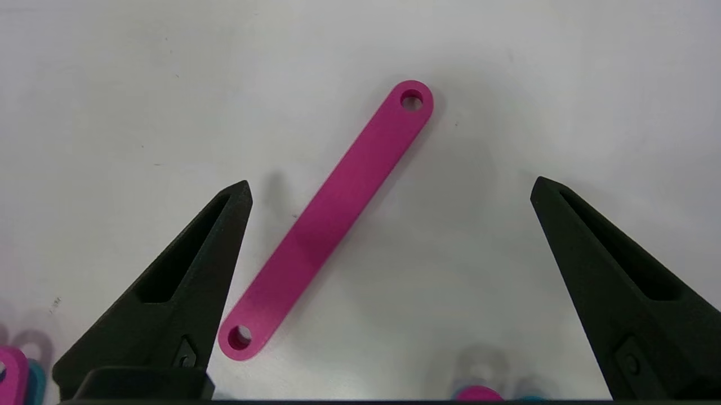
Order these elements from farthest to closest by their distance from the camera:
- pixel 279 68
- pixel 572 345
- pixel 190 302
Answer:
pixel 279 68 > pixel 572 345 > pixel 190 302

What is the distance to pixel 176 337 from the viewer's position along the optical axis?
76 mm

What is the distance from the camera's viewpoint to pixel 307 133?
152 mm

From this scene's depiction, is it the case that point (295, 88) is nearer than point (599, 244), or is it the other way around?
point (599, 244)

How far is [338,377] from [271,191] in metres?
0.08

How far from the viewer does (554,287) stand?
13.9cm

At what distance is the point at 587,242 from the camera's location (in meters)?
0.09

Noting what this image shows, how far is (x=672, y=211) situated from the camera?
0.461 feet

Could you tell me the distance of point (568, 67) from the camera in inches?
5.89

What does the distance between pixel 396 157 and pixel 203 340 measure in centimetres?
9.0

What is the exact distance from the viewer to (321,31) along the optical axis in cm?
15.8

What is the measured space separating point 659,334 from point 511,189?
0.08m

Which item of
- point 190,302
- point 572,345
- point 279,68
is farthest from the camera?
point 279,68

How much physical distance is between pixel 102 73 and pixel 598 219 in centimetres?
20.0

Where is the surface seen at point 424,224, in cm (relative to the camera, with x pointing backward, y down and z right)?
(-14.5, 0.7, 2.4)

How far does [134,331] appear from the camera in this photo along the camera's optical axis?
71mm

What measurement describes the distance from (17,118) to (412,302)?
0.621 feet

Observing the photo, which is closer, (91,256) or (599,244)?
(599,244)

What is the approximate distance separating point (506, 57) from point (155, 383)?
0.16 metres

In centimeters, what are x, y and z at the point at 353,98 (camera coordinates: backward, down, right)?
(-15.3, -4.6, -0.4)

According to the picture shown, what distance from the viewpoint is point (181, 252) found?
93 mm

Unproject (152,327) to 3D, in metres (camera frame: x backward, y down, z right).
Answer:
(-0.072, 0.024, -0.041)
